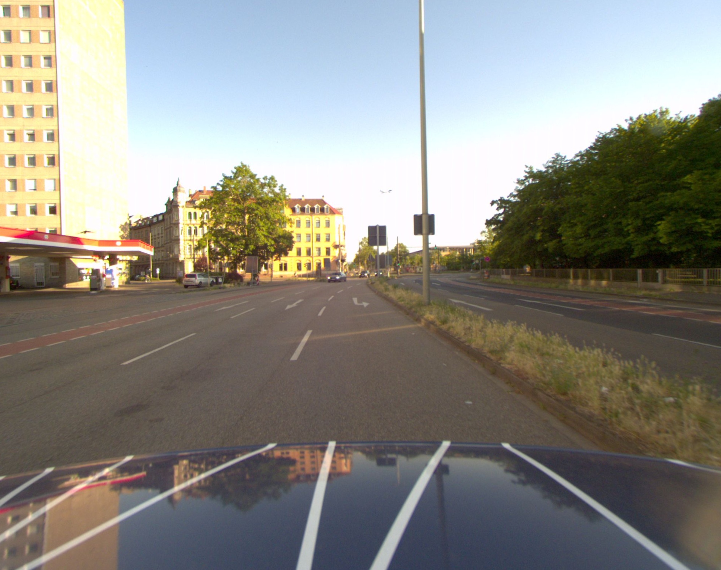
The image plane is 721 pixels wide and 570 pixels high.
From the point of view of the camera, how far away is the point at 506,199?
37.3 meters

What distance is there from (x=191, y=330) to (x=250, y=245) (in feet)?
125

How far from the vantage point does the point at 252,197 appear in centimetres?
5053

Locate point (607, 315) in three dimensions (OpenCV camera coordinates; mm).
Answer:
(8024, 970, 11913)

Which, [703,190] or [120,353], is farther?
[703,190]

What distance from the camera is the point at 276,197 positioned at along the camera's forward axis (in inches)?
1709

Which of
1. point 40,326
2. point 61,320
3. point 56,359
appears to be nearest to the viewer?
point 56,359

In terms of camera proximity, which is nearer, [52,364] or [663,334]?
[52,364]

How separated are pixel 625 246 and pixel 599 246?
1.82 m

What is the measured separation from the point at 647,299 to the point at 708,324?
8091 millimetres

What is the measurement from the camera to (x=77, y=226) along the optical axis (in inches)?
1454

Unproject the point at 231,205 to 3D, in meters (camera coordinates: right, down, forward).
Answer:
(-17.65, -10.80, 43.97)

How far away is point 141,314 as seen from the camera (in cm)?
1452

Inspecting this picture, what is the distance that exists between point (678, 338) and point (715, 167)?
2015 cm

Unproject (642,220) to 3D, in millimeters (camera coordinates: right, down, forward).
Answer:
(16432, -3845, 21292)

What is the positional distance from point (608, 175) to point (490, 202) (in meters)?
14.8

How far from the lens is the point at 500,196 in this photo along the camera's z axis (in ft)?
124

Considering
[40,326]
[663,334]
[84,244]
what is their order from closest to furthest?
[663,334], [40,326], [84,244]

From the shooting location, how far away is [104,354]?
708cm

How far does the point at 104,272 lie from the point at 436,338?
108ft

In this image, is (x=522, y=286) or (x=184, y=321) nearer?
(x=184, y=321)

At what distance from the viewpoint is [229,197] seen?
42349 mm

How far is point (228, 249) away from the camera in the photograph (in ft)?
144
